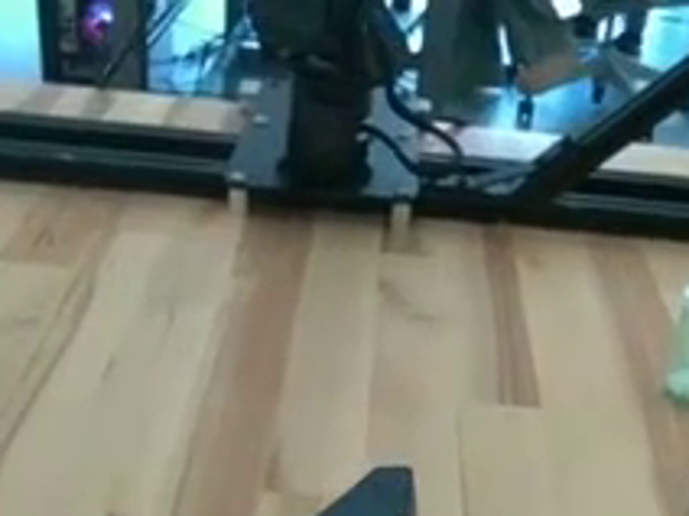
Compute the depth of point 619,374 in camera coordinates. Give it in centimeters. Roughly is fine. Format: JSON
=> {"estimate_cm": 56}
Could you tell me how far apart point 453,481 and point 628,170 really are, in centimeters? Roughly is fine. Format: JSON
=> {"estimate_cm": 39}
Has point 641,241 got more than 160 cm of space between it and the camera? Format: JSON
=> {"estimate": false}
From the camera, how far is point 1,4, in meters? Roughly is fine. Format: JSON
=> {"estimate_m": 3.80}
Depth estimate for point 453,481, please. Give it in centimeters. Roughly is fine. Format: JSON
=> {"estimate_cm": 47}
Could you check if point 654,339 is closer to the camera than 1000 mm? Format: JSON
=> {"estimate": true}
